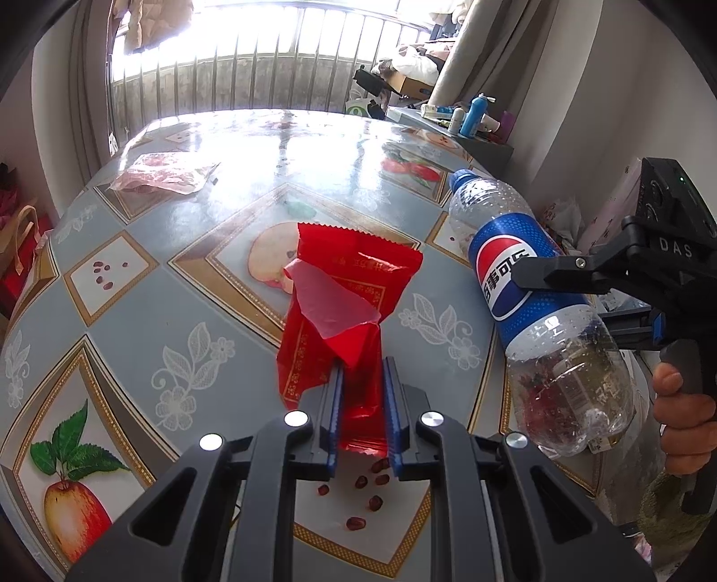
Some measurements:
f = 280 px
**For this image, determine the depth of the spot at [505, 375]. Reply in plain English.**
In camera coordinates, the spot at [505, 375] has a depth of 15 centimeters.

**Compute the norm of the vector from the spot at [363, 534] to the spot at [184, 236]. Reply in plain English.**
As the crow flies, the spot at [363, 534] to the spot at [184, 236] is 22 centimeters.

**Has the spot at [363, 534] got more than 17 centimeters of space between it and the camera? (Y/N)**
N

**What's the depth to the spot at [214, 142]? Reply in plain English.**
The estimated depth of the spot at [214, 142] from the camera is 29 centimeters.

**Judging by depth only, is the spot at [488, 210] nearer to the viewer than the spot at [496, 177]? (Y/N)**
Y

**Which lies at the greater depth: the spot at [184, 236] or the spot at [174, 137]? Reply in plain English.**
Checking the spot at [184, 236] against the spot at [174, 137], the farther from the camera turns out to be the spot at [174, 137].

